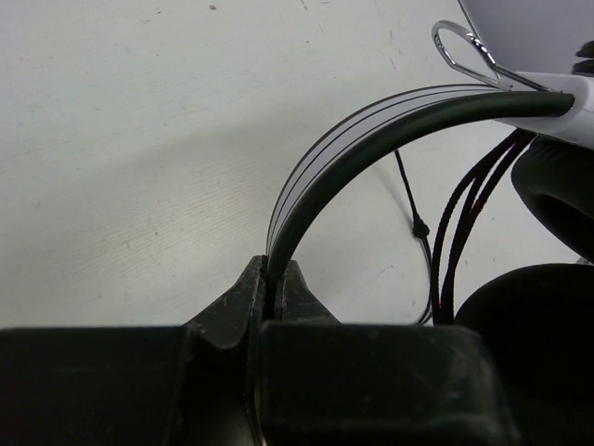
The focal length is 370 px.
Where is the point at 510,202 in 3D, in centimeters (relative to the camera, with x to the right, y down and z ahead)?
(30.7, -3.4, 50.4)

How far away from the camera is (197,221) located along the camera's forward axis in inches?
12.68

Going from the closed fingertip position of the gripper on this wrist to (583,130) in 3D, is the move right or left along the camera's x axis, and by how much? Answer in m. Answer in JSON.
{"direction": "right", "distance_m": 0.091}

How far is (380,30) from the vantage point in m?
0.46

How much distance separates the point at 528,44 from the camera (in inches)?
21.72

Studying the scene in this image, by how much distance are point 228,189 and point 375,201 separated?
167 mm

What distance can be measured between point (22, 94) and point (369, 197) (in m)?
0.33

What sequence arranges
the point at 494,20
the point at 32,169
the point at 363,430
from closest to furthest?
the point at 363,430
the point at 32,169
the point at 494,20

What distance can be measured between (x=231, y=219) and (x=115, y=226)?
97mm

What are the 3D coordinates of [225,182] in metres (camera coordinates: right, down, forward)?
(-0.060, -0.041, 0.339)

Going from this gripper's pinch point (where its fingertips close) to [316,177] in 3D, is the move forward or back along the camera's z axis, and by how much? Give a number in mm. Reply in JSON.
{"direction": "back", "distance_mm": 33}

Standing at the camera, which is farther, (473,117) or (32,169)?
(32,169)

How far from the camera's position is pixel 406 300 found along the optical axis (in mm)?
400

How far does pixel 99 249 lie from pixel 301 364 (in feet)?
0.97

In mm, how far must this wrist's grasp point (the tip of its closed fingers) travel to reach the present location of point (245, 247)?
190

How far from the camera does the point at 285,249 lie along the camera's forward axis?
0.12m

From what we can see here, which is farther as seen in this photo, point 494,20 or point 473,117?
point 494,20

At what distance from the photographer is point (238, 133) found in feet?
1.16

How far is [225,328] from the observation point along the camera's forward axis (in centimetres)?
8.0

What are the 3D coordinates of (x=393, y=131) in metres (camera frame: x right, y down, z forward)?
(0.030, -0.027, 0.104)

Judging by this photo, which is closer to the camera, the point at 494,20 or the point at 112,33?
the point at 112,33

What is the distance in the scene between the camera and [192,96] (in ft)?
1.12

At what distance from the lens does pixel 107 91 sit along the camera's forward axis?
310 mm

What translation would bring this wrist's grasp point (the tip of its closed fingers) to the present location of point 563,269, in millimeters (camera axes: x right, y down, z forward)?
(136, 4, 22)

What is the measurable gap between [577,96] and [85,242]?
30.6 centimetres

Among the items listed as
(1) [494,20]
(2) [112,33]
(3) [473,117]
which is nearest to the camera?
(3) [473,117]
